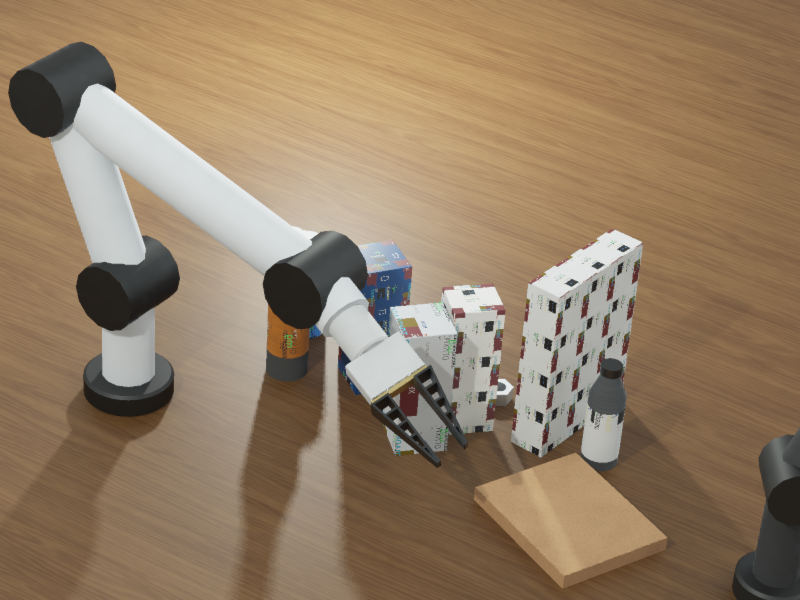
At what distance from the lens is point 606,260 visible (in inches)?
117.89

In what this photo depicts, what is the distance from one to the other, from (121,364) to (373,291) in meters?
0.360

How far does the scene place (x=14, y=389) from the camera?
3112 millimetres

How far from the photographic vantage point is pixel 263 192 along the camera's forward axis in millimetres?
3604

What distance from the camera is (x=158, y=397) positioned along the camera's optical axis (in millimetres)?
3076

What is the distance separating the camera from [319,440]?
10.030 ft

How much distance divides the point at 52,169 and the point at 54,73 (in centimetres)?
76.2

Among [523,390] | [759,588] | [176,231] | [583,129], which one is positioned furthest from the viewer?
[583,129]

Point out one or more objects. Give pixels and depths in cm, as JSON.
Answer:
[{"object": "box", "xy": [475, 353], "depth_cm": 301.7}]

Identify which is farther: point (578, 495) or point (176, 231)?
point (176, 231)

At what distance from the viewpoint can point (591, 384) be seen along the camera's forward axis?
3.088m

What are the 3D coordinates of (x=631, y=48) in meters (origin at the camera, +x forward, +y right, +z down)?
(4.122, 0.428, -0.465)

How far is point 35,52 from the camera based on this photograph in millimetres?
3962

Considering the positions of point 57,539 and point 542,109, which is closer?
point 57,539

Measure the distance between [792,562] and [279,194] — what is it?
118.0 centimetres

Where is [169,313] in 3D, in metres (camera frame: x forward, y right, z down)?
(3.295, -0.341, 0.020)

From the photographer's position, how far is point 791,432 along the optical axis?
3141mm

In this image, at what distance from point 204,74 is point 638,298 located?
0.967 m
